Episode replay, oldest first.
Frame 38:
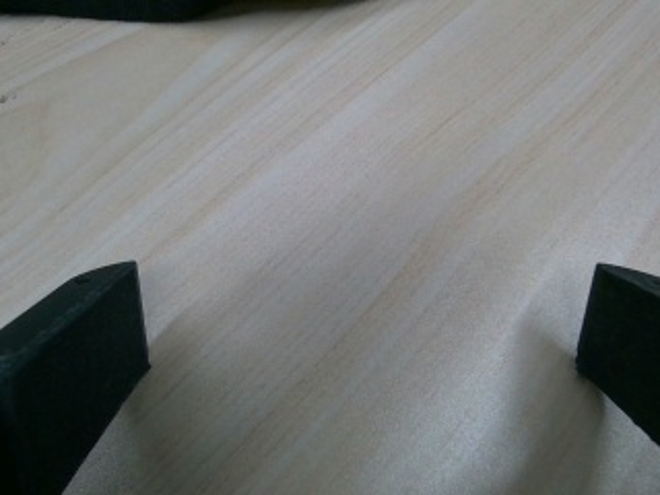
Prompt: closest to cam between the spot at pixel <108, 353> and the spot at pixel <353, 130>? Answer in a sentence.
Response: Looking at the spot at pixel <108, 353> and the spot at pixel <353, 130>, the camera sits closer to the spot at pixel <108, 353>.

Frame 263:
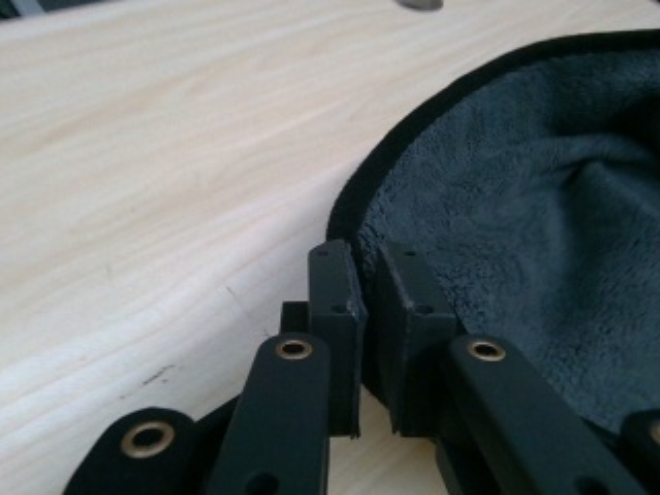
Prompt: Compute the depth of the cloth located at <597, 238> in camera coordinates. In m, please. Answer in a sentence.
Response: The scene depth at the cloth located at <597, 238> is 0.215 m.

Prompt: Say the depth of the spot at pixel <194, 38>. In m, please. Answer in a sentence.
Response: The camera is separated from the spot at pixel <194, 38> by 0.300 m.

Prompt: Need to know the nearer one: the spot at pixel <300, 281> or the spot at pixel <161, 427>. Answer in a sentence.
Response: In the depth comparison of the spot at pixel <300, 281> and the spot at pixel <161, 427>, the closer one is the spot at pixel <161, 427>.

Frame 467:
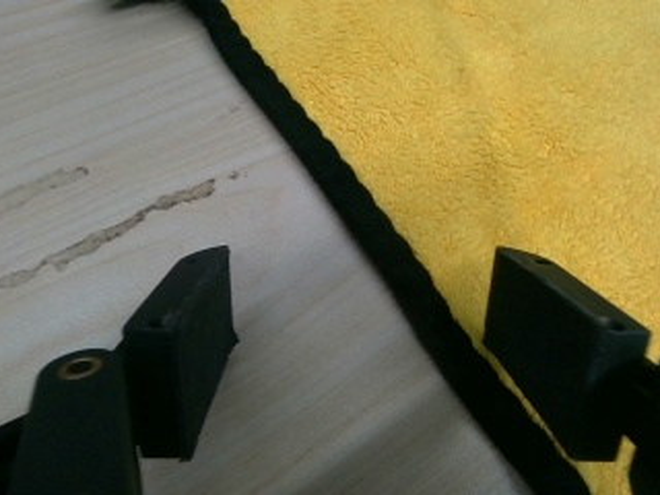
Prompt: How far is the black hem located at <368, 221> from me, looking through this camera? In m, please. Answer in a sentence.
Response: Seen from the camera, the black hem located at <368, 221> lies at a depth of 0.126 m.

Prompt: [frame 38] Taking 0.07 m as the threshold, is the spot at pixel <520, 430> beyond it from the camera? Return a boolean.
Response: true

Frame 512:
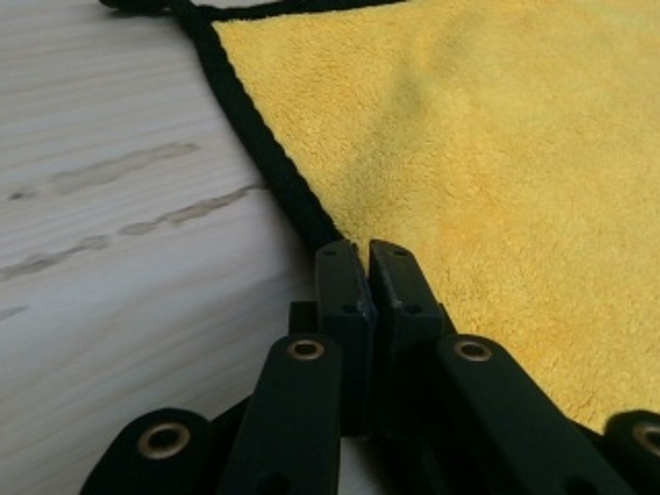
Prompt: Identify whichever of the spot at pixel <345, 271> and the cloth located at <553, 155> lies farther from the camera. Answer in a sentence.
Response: Seen from the camera, of the spot at pixel <345, 271> and the cloth located at <553, 155> the further one is the cloth located at <553, 155>.

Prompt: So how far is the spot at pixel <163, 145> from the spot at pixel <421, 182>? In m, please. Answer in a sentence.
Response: In the real scene, the spot at pixel <163, 145> and the spot at pixel <421, 182> are separated by 0.088 m, point to point.

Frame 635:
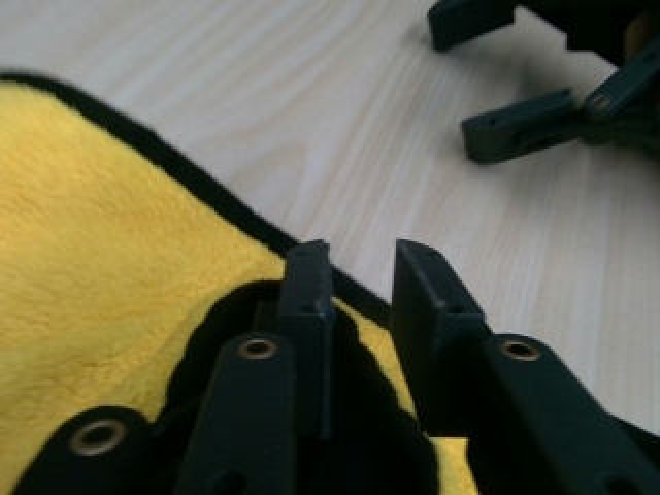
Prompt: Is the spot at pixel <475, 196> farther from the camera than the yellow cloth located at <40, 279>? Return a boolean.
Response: true

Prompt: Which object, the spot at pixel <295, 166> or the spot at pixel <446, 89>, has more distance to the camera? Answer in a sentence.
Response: Between the spot at pixel <295, 166> and the spot at pixel <446, 89>, the one lying at greater depth is the spot at pixel <446, 89>.

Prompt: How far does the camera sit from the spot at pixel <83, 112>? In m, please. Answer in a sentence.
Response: The estimated depth of the spot at pixel <83, 112> from the camera is 0.126 m.

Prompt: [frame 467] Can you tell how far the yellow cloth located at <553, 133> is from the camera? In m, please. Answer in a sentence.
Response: The yellow cloth located at <553, 133> sits 0.144 m from the camera.

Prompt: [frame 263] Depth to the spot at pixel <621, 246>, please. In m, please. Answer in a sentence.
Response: The estimated depth of the spot at pixel <621, 246> from the camera is 0.209 m.

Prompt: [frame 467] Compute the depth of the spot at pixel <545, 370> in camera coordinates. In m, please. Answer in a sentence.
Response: Relative to the camera, the spot at pixel <545, 370> sits at a depth of 0.079 m.

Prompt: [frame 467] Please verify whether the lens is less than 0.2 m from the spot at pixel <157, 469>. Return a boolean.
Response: true

